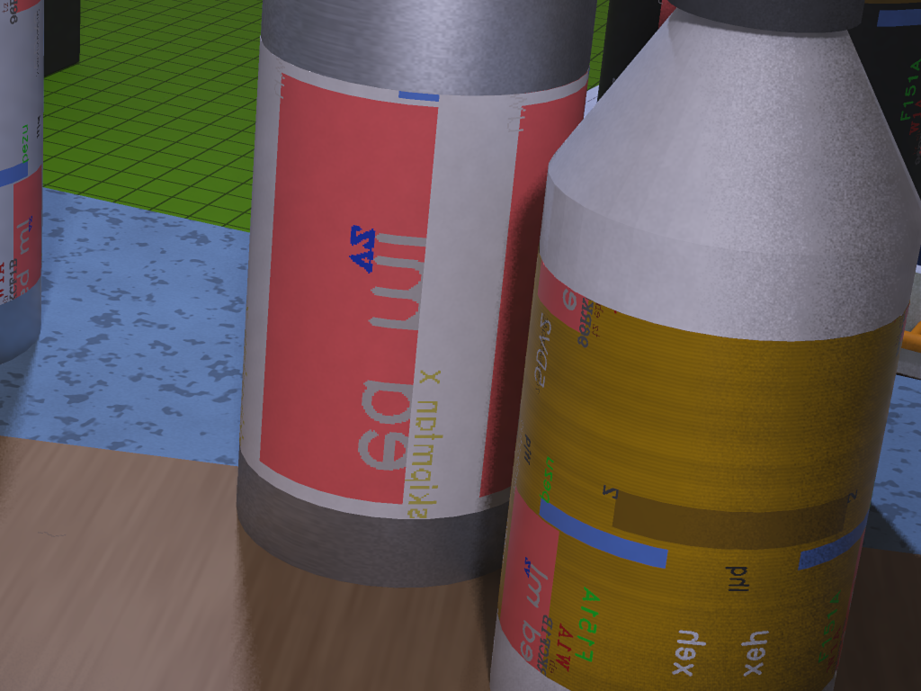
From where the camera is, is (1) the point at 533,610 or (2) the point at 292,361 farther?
(2) the point at 292,361

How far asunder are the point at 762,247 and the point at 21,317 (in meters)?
0.23

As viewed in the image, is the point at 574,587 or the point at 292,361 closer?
the point at 574,587

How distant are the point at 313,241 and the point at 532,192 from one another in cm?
4.1

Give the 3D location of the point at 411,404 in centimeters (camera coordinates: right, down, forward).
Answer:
(-0.9, 1.1, 36.0)

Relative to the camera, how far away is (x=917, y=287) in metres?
1.22

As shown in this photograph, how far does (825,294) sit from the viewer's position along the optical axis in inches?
11.38

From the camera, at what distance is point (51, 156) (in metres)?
2.56

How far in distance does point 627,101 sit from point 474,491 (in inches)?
3.98

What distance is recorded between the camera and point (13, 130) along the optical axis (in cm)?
43.4

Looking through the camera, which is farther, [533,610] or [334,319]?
[334,319]

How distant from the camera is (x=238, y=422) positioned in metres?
0.44

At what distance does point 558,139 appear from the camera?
35.4 centimetres

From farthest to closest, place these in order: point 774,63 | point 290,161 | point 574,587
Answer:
point 290,161 > point 574,587 > point 774,63

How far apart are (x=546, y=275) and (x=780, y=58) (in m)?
0.05

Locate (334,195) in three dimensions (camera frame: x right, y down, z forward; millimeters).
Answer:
(-22, -27, 348)

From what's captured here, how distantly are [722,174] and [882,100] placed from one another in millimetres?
89

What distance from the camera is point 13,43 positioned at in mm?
427

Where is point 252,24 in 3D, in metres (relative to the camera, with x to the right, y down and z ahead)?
(-0.348, -0.536, 3.274)

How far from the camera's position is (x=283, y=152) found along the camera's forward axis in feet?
1.16

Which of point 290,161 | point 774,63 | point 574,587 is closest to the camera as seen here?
point 774,63

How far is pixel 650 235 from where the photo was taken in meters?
0.29

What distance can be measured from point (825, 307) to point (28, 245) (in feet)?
0.73
